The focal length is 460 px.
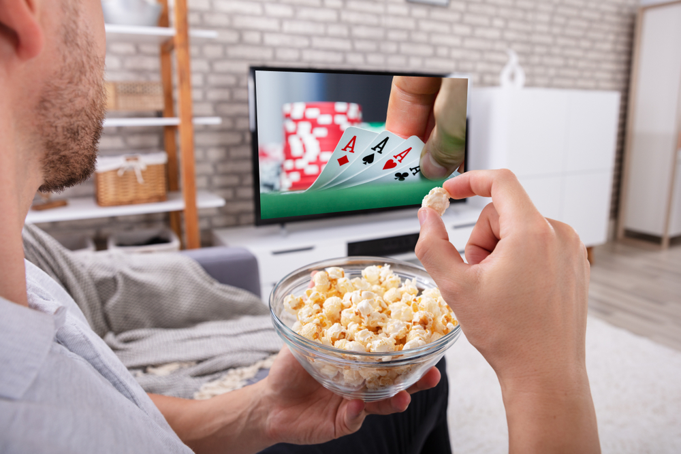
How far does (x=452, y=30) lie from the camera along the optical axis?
3373 mm

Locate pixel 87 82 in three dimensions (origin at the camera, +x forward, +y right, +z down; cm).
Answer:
(55, -31, -17)

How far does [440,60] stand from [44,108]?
3.26m

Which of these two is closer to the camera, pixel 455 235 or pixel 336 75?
pixel 336 75

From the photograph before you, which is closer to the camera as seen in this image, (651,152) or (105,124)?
(105,124)

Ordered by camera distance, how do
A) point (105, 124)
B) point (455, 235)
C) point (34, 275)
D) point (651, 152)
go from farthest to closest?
point (651, 152), point (455, 235), point (105, 124), point (34, 275)

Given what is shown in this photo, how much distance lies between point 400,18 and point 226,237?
1.91 meters

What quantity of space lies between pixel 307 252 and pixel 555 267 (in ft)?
6.85

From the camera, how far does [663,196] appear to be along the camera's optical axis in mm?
4074

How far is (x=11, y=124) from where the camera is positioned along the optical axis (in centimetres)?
47

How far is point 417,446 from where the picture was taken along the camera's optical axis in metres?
1.17

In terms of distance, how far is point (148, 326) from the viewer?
5.35 ft

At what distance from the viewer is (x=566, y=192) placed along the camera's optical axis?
355 cm

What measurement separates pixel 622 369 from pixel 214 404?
2026 mm

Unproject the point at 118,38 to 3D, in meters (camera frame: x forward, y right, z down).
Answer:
(2.23, -1.08, -0.92)

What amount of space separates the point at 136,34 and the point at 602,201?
364cm

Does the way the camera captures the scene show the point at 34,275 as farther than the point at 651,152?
No

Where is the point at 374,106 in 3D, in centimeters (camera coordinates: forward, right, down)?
(58, 4, -15)

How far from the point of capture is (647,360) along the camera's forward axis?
7.30ft

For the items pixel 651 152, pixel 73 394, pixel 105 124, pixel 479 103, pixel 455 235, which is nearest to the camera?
pixel 73 394

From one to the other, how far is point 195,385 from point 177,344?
0.24 meters

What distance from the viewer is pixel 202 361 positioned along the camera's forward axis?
4.66 feet

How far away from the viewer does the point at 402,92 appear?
1.50 feet
